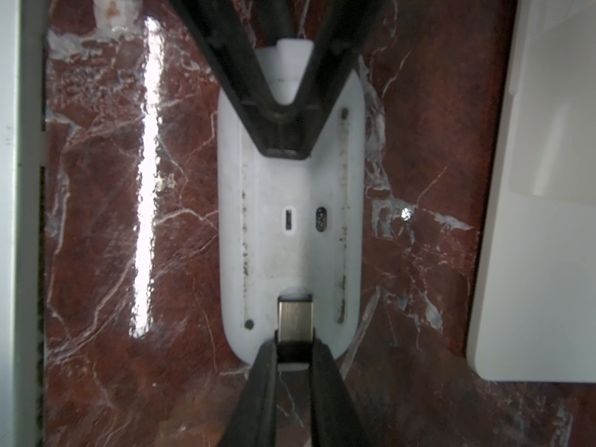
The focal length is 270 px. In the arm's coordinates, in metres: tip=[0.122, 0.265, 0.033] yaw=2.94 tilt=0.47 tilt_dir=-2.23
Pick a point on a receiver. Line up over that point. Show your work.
Receiver: pixel (295, 321)
Spot straight below the gripper: (294, 357)
Offset right in the image ≈ -0.001 m
Offset up in the image ≈ 0.013 m
Image right, in the arm's axes = (cos(yaw), sin(yaw)) = (cos(2.94), sin(2.94)) = (-0.980, 0.200)
Image up, in the arm's axes = (-sin(yaw), cos(yaw)) = (-0.200, -0.980)
Move = offset right * image right + offset up * image up = -0.001 * (-0.980, 0.200) + 0.013 * (-0.200, -0.980) = (-0.002, -0.013) m
Goal = tip + move = (0.122, 0.265) + (-0.002, -0.013) = (0.120, 0.252) m
Distance to move = sqrt((-0.002)^2 + (-0.013)^2) = 0.013 m
Lined up before moving (within 0.02 m)? 0.013 < 0.02, so yes
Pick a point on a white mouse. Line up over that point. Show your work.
White mouse: pixel (290, 226)
Spot straight below the gripper: (294, 357)
Offset right in the image ≈ -0.003 m
Offset up in the image ≈ 0.043 m
Image right, in the arm's axes = (cos(yaw), sin(yaw)) = (cos(2.94), sin(2.94)) = (-0.980, 0.200)
Image up, in the arm's axes = (-sin(yaw), cos(yaw)) = (-0.200, -0.980)
Move = offset right * image right + offset up * image up = -0.003 * (-0.980, 0.200) + 0.043 * (-0.200, -0.980) = (-0.006, -0.043) m
Goal = tip + move = (0.122, 0.265) + (-0.006, -0.043) = (0.116, 0.222) m
Distance to move = sqrt((-0.006)^2 + (-0.043)^2) = 0.043 m
Lined up before moving (within 0.02 m)? 0.043 >= 0.02, so no
